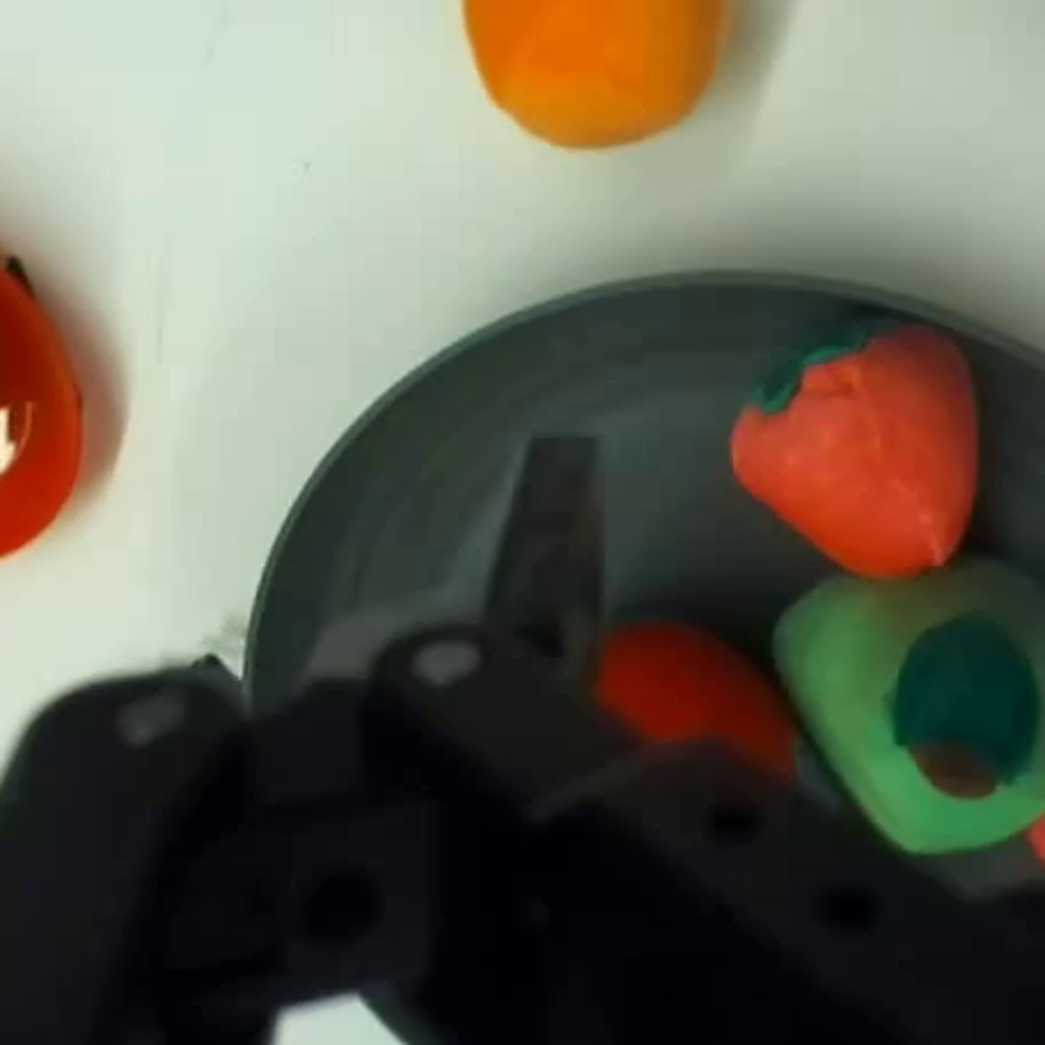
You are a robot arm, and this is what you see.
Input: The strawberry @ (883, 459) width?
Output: 4.8cm
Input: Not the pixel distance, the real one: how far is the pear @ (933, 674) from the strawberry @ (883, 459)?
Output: 4.4cm
